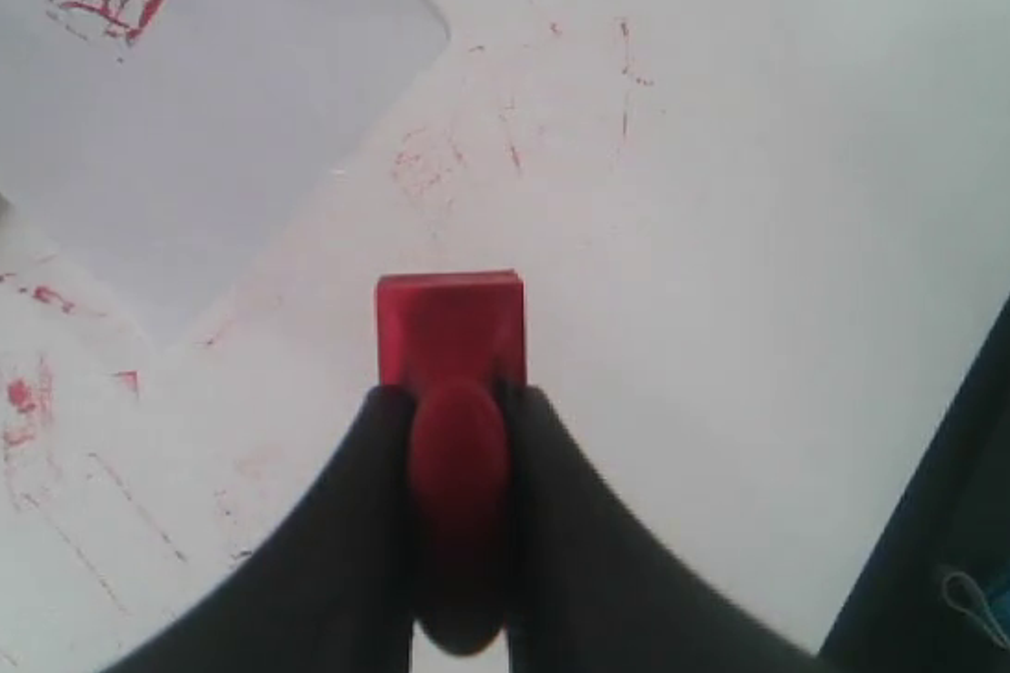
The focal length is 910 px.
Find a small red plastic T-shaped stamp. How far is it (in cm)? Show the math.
Position in the image: (450, 326)
Edge pixels: (449, 274), (463, 652)
Size in pixels = √((463 − 449)² + (652 − 274)²) = 378 px
Actual size ≈ 4.6 cm
Depth = focal length × actual size ÷ size in pixels = 910 × 4.6 ÷ 378 = 11.1 cm
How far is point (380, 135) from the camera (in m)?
0.235
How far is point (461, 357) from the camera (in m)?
0.118
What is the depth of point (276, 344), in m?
0.224
